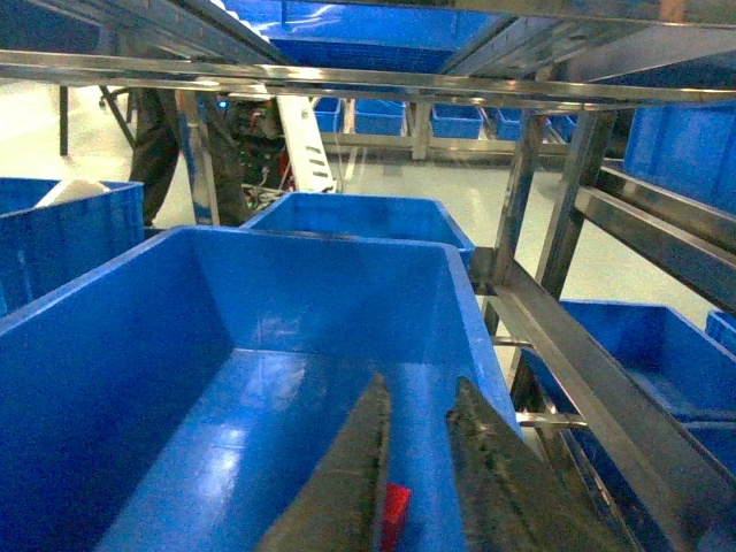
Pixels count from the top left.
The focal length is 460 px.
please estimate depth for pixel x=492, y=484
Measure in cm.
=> 7.0 cm
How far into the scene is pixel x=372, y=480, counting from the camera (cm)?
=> 6.8 cm
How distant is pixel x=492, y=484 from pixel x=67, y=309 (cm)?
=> 40.1 cm
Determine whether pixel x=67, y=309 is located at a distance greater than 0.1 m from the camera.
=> Yes
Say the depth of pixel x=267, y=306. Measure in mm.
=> 597 mm
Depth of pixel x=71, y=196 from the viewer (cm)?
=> 85.9 cm
